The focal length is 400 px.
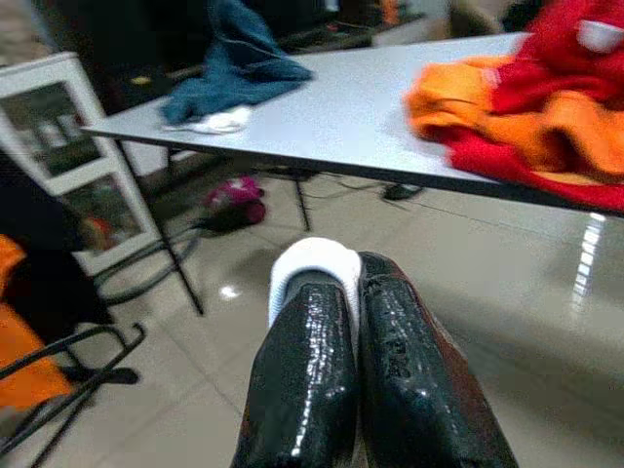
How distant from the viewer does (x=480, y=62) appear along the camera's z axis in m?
0.523

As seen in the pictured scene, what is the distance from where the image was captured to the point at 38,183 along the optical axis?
969 millimetres

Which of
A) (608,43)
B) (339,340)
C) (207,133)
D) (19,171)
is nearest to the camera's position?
(339,340)

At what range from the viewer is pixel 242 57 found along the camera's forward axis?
2.768 feet

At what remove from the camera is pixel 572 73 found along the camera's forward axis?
0.317 m

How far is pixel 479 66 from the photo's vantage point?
1.697 ft

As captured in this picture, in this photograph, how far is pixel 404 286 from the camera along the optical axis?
77mm

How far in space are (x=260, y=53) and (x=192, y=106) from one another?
0.216 metres

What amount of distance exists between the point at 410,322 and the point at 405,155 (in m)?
0.397

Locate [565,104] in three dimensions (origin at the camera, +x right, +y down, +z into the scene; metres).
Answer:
(0.199, -0.099, 0.310)

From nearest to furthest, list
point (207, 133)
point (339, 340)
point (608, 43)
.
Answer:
point (339, 340)
point (608, 43)
point (207, 133)

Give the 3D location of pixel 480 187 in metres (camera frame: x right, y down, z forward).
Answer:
(0.154, -0.039, 0.362)

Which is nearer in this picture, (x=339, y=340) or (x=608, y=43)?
(x=339, y=340)

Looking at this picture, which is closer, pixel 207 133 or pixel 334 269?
pixel 334 269

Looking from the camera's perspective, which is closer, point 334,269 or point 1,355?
point 334,269

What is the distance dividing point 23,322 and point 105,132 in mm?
516

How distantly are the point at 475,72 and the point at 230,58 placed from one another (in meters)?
0.551

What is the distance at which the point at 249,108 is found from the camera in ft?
2.601

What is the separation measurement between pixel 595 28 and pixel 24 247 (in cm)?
108.6

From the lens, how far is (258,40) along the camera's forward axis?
0.855m

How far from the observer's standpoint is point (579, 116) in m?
0.305

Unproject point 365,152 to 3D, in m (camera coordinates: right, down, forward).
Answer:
(0.063, -0.092, 0.472)

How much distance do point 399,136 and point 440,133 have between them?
0.066 metres
